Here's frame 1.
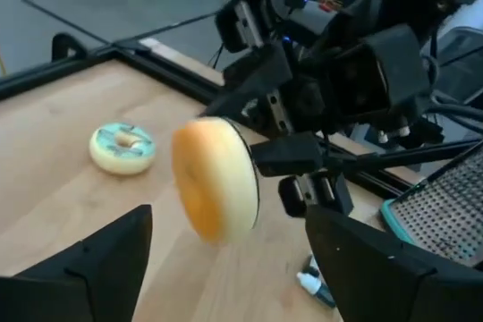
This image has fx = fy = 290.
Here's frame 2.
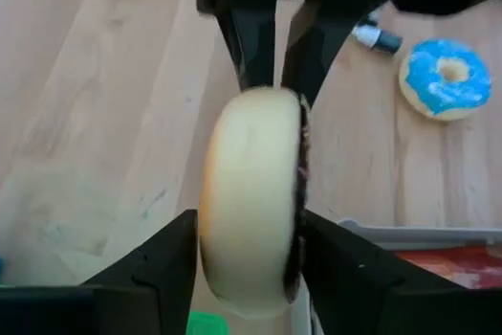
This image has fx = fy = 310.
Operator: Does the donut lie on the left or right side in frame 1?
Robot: Left
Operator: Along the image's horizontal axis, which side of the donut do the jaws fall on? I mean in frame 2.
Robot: Left
